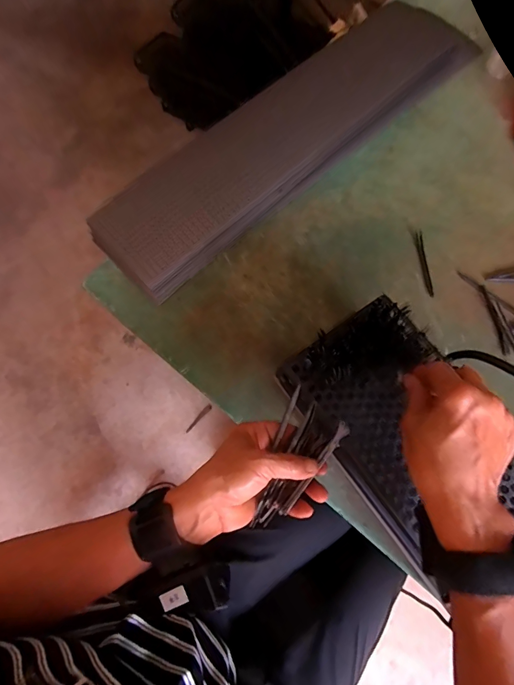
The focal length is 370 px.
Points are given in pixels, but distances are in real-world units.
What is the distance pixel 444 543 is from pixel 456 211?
45.8cm

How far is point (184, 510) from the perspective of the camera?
285mm

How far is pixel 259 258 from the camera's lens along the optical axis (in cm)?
51.2

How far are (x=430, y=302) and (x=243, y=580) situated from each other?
0.41 m

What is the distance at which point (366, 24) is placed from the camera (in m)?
0.59

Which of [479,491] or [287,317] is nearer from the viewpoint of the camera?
[479,491]

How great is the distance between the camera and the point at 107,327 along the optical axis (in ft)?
3.56

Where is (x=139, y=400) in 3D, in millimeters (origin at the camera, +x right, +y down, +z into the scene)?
(-335, 166, 1064)

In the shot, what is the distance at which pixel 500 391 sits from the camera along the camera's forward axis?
1.447 ft

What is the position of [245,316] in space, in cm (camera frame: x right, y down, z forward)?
(-1.5, -3.3, 48.9)

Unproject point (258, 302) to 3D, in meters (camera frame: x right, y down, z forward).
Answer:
(0.002, -0.052, 0.494)

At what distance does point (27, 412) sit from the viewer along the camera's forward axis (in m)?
1.05

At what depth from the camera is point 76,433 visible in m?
1.01

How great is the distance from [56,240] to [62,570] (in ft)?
4.02

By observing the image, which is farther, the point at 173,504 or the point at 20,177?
the point at 20,177

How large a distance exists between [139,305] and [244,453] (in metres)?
0.27

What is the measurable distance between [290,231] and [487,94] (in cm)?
39.4

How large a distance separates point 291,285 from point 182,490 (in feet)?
0.99

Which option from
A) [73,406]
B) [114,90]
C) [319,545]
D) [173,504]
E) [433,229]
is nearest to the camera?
[173,504]

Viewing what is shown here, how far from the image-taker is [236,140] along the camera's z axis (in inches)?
20.86

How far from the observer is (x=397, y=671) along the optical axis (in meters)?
0.82

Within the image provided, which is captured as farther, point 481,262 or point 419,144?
point 419,144

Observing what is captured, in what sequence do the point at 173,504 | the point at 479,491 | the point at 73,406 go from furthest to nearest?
the point at 73,406, the point at 173,504, the point at 479,491
